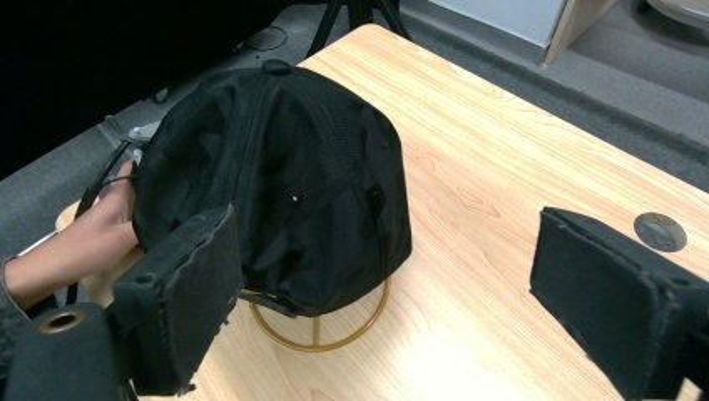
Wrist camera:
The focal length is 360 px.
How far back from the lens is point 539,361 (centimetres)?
Depth: 33.8 cm.
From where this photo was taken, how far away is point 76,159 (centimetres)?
It's 140.7 cm away.
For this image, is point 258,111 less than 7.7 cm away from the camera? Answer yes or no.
No
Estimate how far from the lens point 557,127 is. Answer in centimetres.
The camera is 49.2 cm from point 557,127.
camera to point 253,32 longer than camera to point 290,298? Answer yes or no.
Yes
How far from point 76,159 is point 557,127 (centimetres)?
Just about 164.2 cm.
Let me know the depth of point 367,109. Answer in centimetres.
22.5 cm, roughly.
